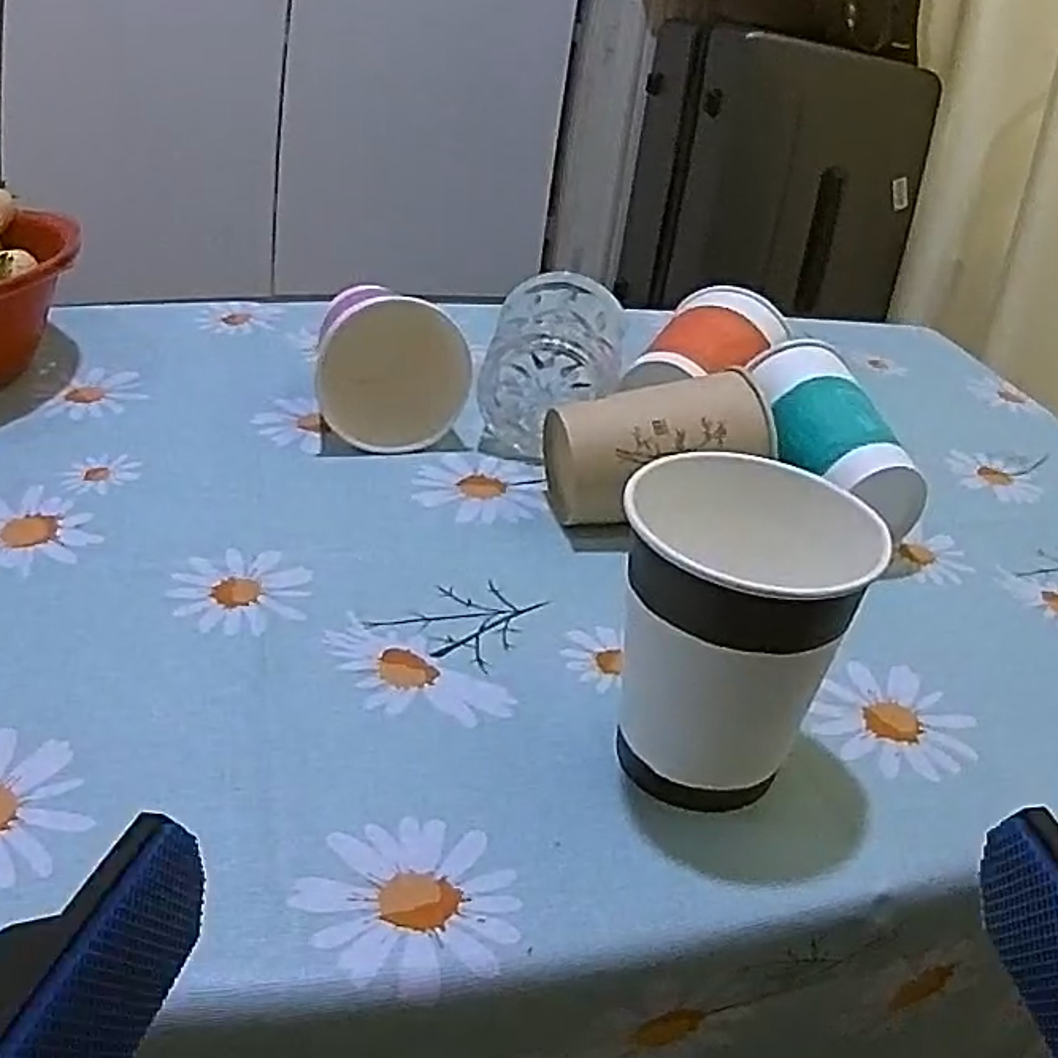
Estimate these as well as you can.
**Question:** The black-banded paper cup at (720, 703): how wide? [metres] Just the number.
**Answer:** 0.061

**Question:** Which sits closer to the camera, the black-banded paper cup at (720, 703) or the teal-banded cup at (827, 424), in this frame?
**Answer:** black-banded paper cup

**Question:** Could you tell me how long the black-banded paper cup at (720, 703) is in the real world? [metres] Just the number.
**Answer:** 0.107

